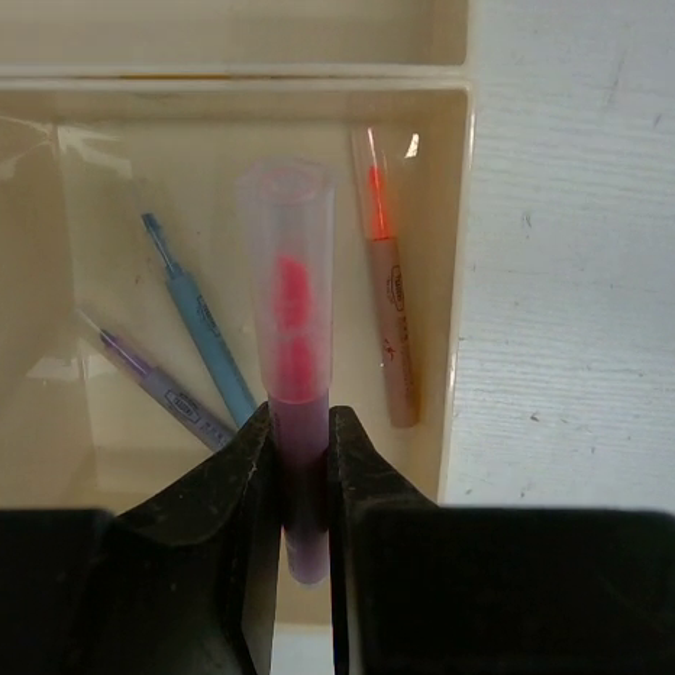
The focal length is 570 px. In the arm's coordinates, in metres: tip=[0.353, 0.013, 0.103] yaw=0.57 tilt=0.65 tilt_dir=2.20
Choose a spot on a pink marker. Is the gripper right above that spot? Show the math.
Pink marker: at (284, 194)
Going straight down, the gripper lands at: (309, 417)
Gap right in the picture ≈ 0.003 m
Gap up in the picture ≈ 0.054 m
Picture right, in the arm's axes = (cos(yaw), sin(yaw)) = (cos(0.57), sin(0.57)) = (0.842, 0.540)
Picture up, in the arm's axes = (-sin(yaw), cos(yaw)) = (-0.540, 0.842)
Move = gap right * picture right + gap up * picture up = 0.003 * (0.842, 0.540) + 0.054 * (-0.540, 0.842) = (-0.027, 0.047) m
Goal = tip + move = (0.353, 0.013) + (-0.027, 0.047) = (0.326, 0.060) m
Distance to move = sqrt((-0.027)^2 + 0.047^2) = 0.054 m
Lined up (within 0.02 m)? 0.054 >= 0.02, so no
